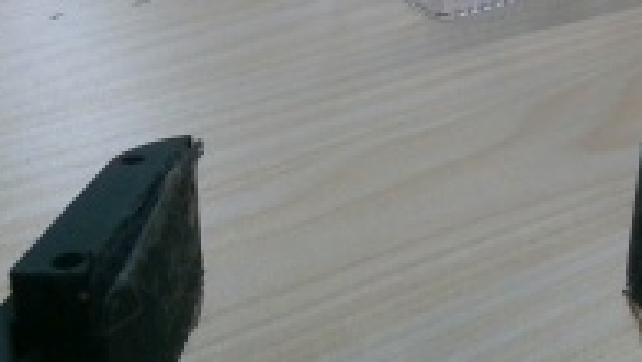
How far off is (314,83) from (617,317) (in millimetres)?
119

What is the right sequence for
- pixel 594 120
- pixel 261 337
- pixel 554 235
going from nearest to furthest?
pixel 261 337 → pixel 554 235 → pixel 594 120

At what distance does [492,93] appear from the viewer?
22.9 cm

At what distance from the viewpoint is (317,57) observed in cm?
24.6

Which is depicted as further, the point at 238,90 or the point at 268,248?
the point at 238,90

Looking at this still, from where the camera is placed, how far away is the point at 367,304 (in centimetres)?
16.3

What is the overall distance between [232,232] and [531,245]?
0.074 meters

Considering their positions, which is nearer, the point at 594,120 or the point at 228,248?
the point at 228,248

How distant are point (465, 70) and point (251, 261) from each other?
0.359 feet

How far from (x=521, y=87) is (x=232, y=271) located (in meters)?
0.118

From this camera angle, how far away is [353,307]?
16.2 centimetres

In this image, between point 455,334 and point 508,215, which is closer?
point 455,334

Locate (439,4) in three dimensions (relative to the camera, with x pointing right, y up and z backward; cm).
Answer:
(4.5, 6.6, -26.3)

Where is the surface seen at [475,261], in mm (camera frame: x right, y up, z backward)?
(38, -19, -173)

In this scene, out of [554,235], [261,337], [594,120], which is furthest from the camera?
[594,120]

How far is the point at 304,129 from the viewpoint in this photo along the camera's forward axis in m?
0.213

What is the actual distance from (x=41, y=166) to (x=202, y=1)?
0.107m

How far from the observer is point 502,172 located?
0.649ft

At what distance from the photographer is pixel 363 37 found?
0.843 ft

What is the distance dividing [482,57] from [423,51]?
21mm

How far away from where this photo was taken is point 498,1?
27.3cm

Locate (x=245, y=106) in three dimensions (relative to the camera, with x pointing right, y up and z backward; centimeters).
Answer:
(-2.3, 2.3, -22.3)

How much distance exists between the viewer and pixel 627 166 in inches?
7.89
